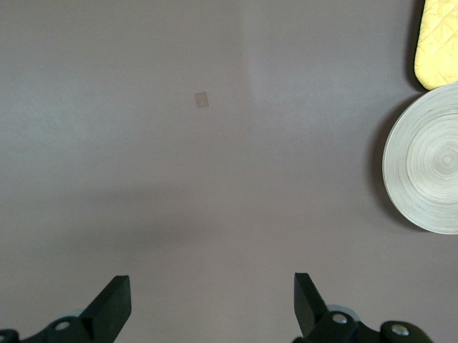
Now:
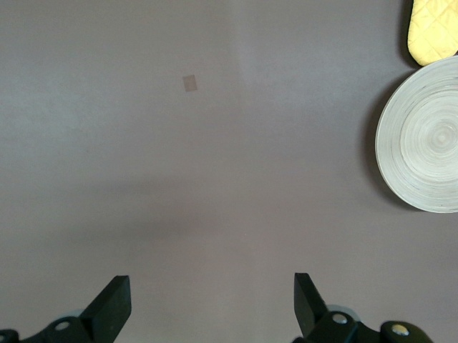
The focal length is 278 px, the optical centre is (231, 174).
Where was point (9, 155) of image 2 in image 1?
[20, 165]
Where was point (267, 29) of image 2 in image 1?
[278, 50]
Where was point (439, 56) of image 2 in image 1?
[445, 81]
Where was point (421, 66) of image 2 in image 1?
[428, 90]
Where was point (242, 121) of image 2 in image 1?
[251, 138]
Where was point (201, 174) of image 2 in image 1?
[209, 189]
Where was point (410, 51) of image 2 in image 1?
[417, 75]
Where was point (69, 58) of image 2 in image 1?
[84, 72]
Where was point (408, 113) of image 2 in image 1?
[414, 135]
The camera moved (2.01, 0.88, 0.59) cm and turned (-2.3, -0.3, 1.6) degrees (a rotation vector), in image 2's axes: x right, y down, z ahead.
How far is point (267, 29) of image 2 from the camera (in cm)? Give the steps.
Same point in image 1: (278, 50)
Lens distortion: small
Corrected for the turn = (278, 50) rotated by (2.3, 0.3, -1.6) degrees = (277, 35)
Parallax in x = 277 - 267 = 10 px
Pixels from centre = 277 - 231 = 46 px
Depth = (focal length × move right - pixels from centre × move ahead) / parallax = (278 × 2.01 - 46 × 0.59) / 10 = (558.78 - 27.14) / 10 = 531.64 / 10 = 53.2 cm
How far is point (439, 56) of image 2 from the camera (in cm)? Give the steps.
Same point in image 1: (445, 81)
Lens distortion: small
Corrected for the turn = (445, 81) rotated by (2.3, 0.3, -1.6) degrees = (448, 62)
Parallax in x = 448 - 439 = 9 px, too small to triangulate
Estimated depth ≈ 50.9 cm
